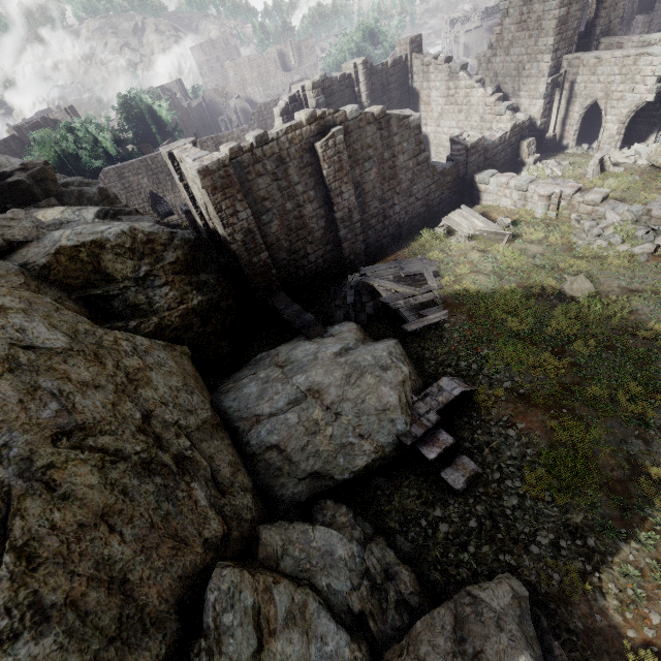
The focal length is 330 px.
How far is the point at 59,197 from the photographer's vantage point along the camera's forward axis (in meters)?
17.5

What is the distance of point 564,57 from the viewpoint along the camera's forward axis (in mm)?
21422

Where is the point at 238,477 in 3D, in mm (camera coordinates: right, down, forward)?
(-2342, 3729, 8375)

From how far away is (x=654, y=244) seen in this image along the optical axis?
42.2ft

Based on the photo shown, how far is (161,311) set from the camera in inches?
452

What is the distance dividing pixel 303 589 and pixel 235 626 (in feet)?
4.66

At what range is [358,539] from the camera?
748 cm

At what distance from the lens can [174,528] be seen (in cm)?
627

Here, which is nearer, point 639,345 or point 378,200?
point 639,345

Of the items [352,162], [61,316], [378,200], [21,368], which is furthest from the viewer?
[378,200]

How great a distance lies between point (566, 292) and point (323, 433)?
34.5 ft

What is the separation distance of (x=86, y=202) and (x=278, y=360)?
16.0m

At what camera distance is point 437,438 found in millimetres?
8844

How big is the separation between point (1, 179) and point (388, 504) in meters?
21.4

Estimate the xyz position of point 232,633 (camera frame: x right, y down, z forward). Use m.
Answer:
(-1.51, 4.70, 5.13)

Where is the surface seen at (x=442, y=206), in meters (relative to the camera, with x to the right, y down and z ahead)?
(6.81, -7.56, 20.08)

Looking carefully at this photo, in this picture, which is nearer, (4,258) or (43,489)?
(43,489)

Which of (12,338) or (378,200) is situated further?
(378,200)

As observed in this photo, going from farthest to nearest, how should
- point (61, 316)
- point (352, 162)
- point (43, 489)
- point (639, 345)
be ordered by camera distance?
point (352, 162), point (639, 345), point (61, 316), point (43, 489)

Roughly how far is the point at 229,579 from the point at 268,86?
94365mm

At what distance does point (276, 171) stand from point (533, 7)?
2157 centimetres

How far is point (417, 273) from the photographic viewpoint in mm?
15227

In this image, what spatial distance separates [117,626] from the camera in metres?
4.60
